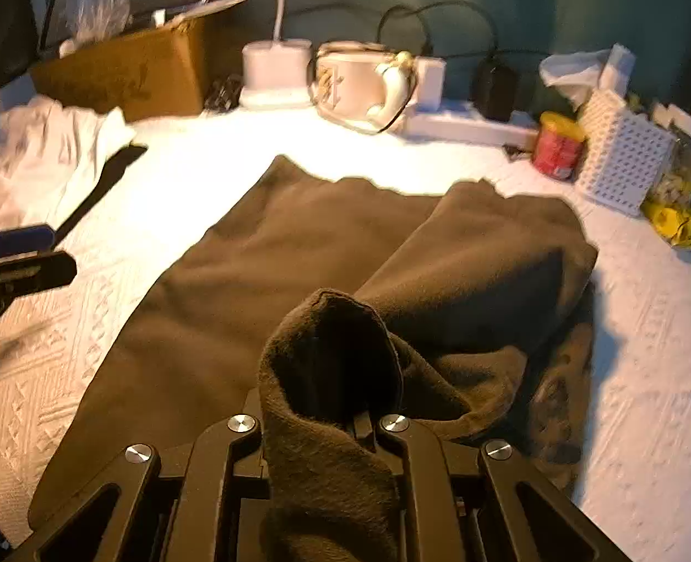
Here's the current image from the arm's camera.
By my estimate, the surface at (186, 64) is 30.6 centimeters from the camera.
By my estimate, the surface at (242, 32) is 35.9 centimeters from the camera.
By my estimate, the surface at (250, 213) is 23.9 centimeters from the camera.
By my estimate, the surface at (160, 268) is 21.3 centimeters from the camera.
By my estimate, the surface at (124, 382) is 15.5 centimeters from the camera.
By my estimate, the surface at (25, 215) is 20.8 centimeters from the camera.
The depth of the surface at (523, 414) is 13.5 centimeters.
